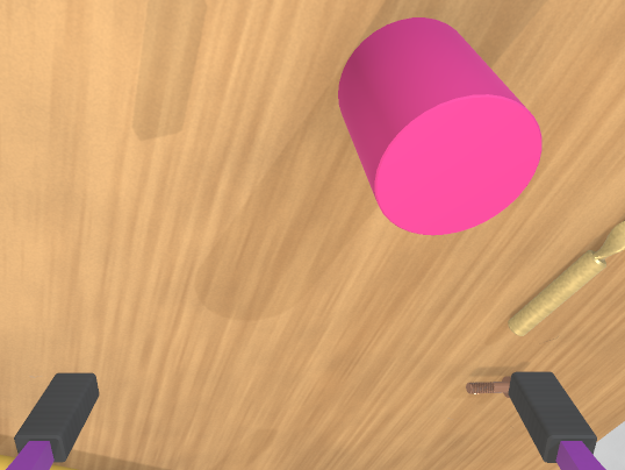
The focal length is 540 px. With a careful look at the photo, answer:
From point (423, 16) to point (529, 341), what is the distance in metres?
0.157

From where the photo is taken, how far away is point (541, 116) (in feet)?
0.513

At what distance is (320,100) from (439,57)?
0.036 metres

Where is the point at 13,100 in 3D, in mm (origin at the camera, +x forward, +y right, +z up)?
(127, -71, 32)

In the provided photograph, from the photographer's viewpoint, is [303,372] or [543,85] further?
[303,372]

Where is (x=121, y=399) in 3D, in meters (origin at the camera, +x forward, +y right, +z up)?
(0.216, -0.077, -0.066)

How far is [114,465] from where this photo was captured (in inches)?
9.87

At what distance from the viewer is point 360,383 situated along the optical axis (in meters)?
0.236

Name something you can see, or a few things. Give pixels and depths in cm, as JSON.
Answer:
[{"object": "bolt", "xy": [490, 386], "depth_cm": 24.4}, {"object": "cylinder", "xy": [436, 128], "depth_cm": 10.6}]

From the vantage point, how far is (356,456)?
11.16 inches

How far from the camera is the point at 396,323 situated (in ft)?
0.694

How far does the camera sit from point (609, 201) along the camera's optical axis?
185mm

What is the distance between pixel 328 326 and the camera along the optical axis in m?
0.205

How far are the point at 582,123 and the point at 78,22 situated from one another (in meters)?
0.137

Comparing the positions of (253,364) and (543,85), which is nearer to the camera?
(543,85)

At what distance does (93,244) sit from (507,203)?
0.378 ft

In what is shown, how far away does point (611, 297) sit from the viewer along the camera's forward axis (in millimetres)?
222
